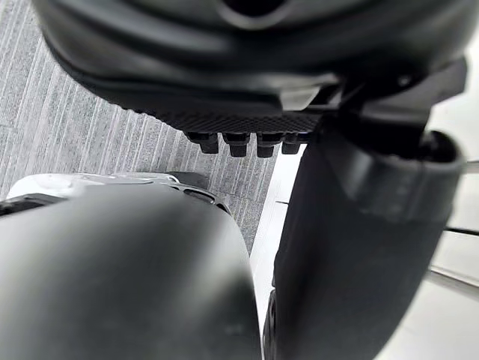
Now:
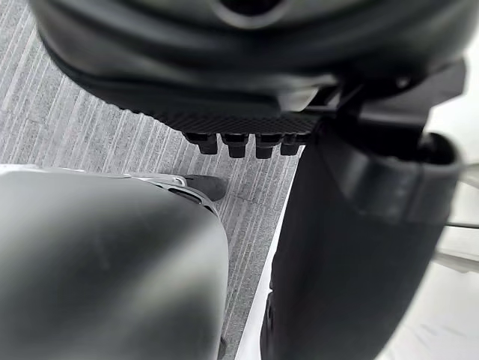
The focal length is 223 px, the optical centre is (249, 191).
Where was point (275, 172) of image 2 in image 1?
[256, 164]
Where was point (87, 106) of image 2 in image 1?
[56, 106]
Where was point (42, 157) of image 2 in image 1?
[14, 162]
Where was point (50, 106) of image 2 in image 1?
[18, 109]
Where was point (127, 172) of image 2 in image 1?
[104, 172]
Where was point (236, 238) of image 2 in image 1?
hidden
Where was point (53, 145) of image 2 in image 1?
[24, 149]
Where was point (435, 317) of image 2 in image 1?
hidden
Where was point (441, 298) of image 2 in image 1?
hidden
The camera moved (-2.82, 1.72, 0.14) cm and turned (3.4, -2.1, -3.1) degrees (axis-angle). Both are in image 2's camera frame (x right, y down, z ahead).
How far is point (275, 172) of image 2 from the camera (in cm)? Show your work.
In image 1: (256, 164)
Lens distortion: small
With the camera's turn undone = (256, 164) rotated by (-3.4, 2.1, 3.1) degrees = (265, 178)
Disparity in x = 265 - 275 = -10 px
Pixels from centre = 265 - 249 = 16 px
Depth = (focal length * move right - pixels from centre * move ahead) / disparity = (223 * (-2.82) - 16 * 0.14) / (-10) = (-628.86 - 2.24) / (-10) = -631.1 / (-10) = 63.1 cm
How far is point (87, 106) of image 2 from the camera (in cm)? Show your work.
In image 1: (56, 106)
Lens distortion: small
With the camera's turn undone = (56, 106) rotated by (-3.4, 2.1, 3.1) degrees = (78, 114)
Disparity in x = 78 - 87 = -9 px, too small to triangulate
Estimated depth: about 57.7 cm
